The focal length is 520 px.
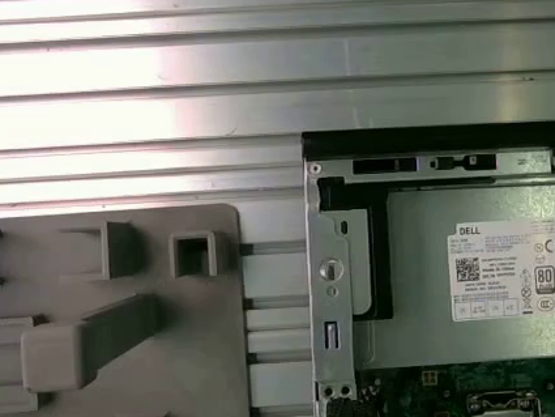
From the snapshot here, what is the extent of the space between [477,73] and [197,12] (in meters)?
0.214

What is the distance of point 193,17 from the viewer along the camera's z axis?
394 mm

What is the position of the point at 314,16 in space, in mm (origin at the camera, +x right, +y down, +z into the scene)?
(28, -144, 389)

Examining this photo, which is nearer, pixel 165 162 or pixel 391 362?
pixel 391 362

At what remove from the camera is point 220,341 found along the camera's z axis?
37.6 cm

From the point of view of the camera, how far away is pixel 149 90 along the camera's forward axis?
394 mm

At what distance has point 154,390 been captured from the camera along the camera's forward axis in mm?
376

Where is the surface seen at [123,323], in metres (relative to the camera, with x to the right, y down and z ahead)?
(-0.092, 0.069, 0.317)

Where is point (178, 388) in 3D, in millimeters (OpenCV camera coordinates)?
(-71, 130, 375)

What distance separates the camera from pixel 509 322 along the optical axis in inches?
8.53

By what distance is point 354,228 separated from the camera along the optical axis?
211 millimetres

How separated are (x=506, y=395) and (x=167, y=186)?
0.285 meters

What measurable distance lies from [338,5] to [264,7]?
0.183ft

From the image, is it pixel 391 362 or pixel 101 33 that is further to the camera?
pixel 101 33

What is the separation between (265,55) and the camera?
39.0cm

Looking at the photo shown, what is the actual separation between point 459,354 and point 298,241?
18.0 centimetres

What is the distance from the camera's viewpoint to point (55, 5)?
1.317 feet

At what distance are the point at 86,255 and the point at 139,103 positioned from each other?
0.117 metres

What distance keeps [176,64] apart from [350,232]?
0.240 m

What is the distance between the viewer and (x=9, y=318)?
0.373 m

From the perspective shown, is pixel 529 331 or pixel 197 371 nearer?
pixel 529 331
